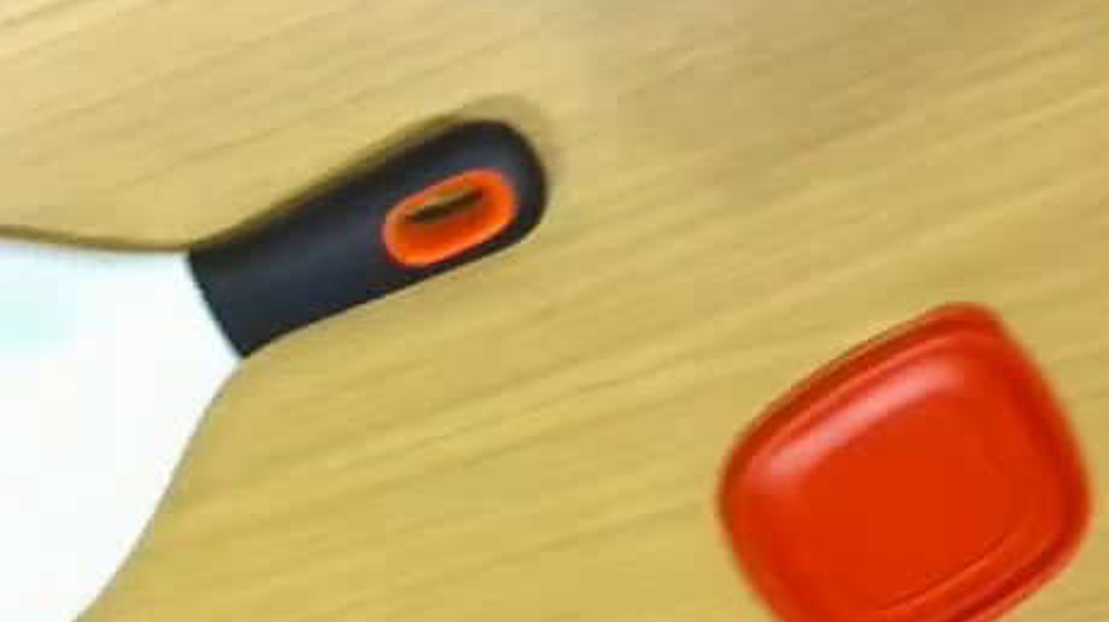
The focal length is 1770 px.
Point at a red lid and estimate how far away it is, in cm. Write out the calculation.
Location: (902, 500)
Opposite edges: (754, 587), (1056, 406)
Span in pixels = √((1056 - 754)² + (587 - 406)²) = 352 px
True span ≈ 11.2 cm
Distance = focal length × true span / span in pixels = 1770 × 11.2 / 352 = 56.3 cm
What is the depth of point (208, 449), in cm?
55.0
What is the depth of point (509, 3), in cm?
50.2
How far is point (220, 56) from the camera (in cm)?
49.9
